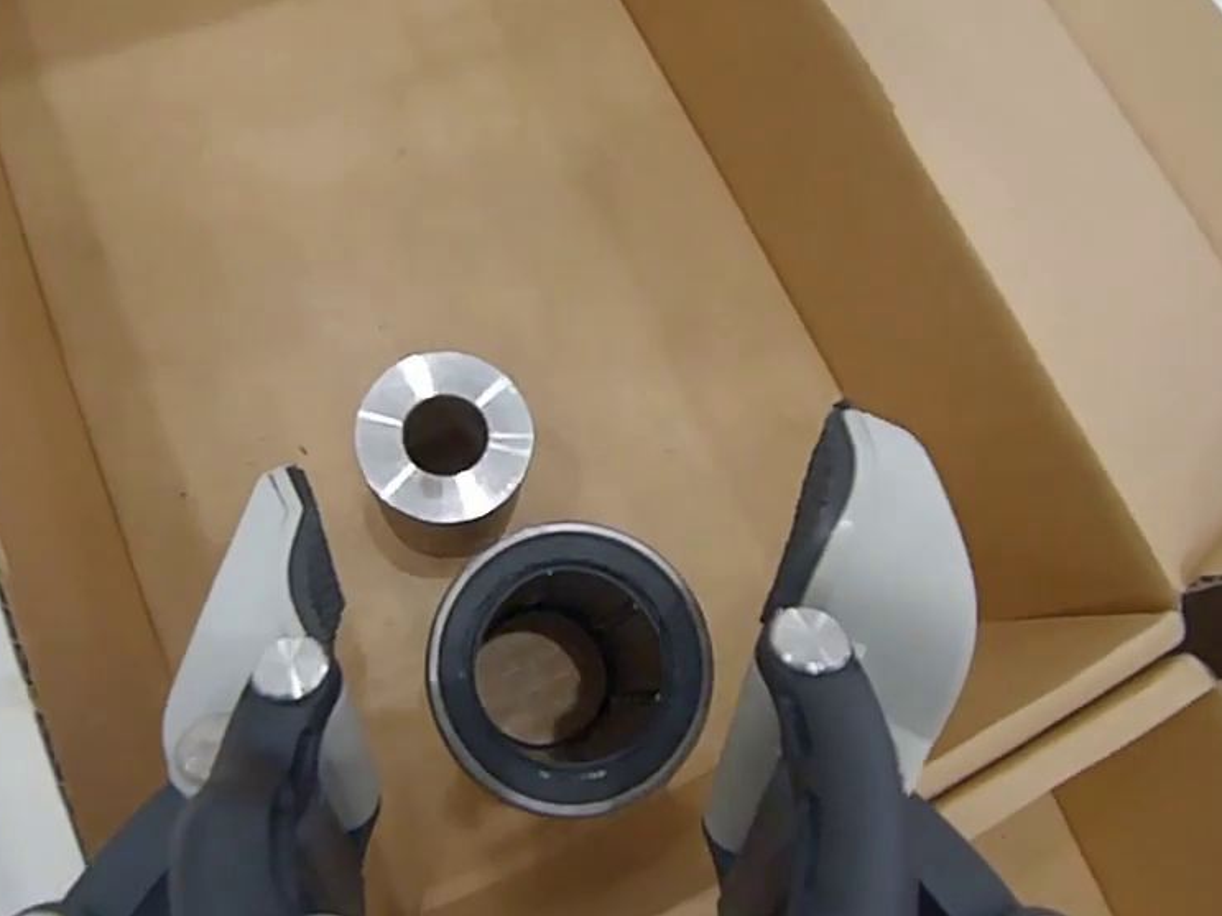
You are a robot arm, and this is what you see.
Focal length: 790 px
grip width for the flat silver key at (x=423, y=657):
Can't see any flat silver key.
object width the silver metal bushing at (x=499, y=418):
3.8cm.
